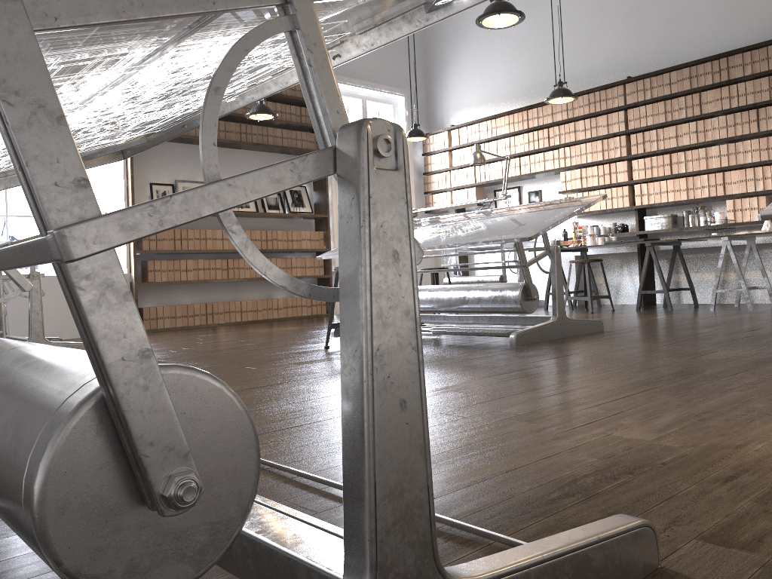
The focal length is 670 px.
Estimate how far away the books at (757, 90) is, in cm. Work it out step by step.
Endpoints: (757, 79), (758, 102)
True size ≈ 21.7 cm
Apparent size = sqrt((758 - 757)^2 + (102 - 79)^2) = 23 px
Distance = focal length * true size / apparent size = 670 * 21.7 / 23 = 632.1 cm
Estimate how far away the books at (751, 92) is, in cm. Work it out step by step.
Endpoints: (749, 80), (751, 103)
True size ≈ 21.9 cm
Apparent size = sqrt((751 - 749)^2 + (103 - 80)^2) = 23 px
Distance = focal length * true size / apparent size = 670 * 21.9 / 23 = 638.0 cm
